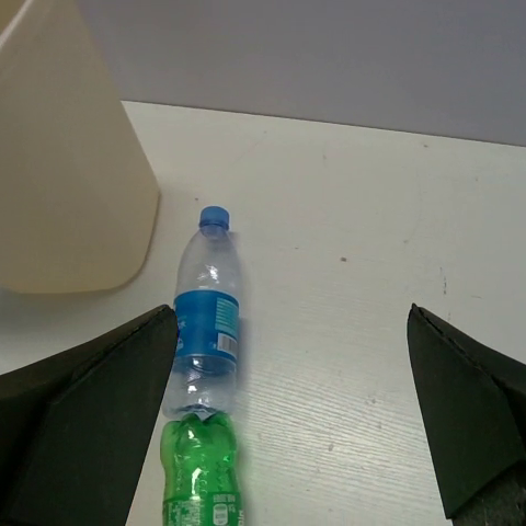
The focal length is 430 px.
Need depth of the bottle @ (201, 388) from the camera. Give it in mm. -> 365
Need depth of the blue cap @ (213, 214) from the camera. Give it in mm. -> 472
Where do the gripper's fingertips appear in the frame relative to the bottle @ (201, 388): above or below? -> above
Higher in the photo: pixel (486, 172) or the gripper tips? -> pixel (486, 172)
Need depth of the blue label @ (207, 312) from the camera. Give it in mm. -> 390
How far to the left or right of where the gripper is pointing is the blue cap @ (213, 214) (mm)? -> left: 101
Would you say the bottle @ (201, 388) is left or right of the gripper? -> left
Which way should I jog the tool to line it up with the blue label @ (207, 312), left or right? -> left
